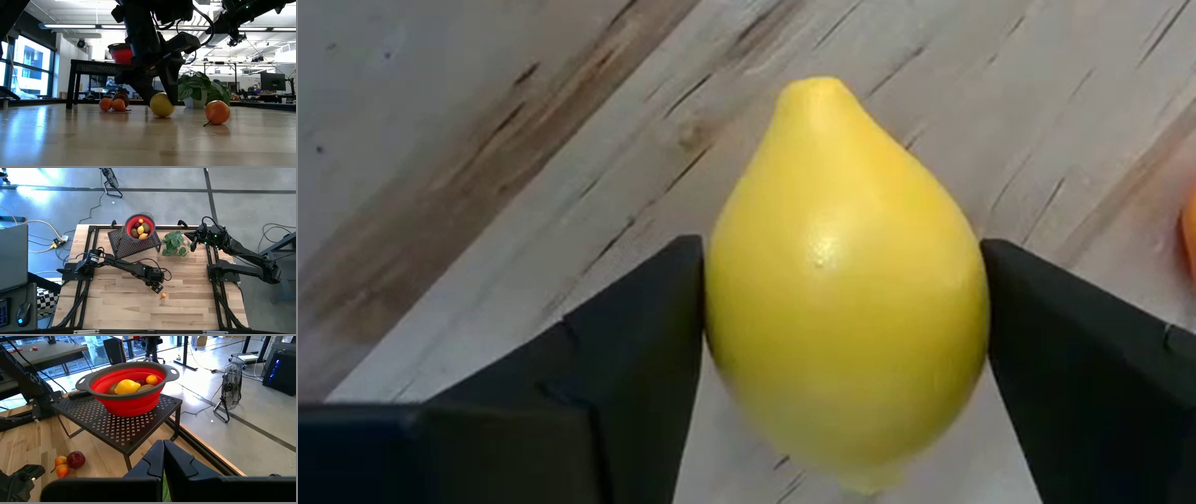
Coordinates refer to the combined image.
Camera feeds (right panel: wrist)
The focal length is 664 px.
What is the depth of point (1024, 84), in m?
0.129
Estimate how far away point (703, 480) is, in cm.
12.8
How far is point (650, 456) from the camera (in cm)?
7.5
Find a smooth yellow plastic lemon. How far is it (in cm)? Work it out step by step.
Position in the image: (846, 296)
Edges: (732, 189), (957, 415)
Size in pixels = sqrt((957 - 732)^2 + (415 - 189)^2) = 319 px
Physical size: about 4.4 cm
Depth = focal length * physical size / size in pixels = 664 * 4.4 / 319 = 9.2 cm
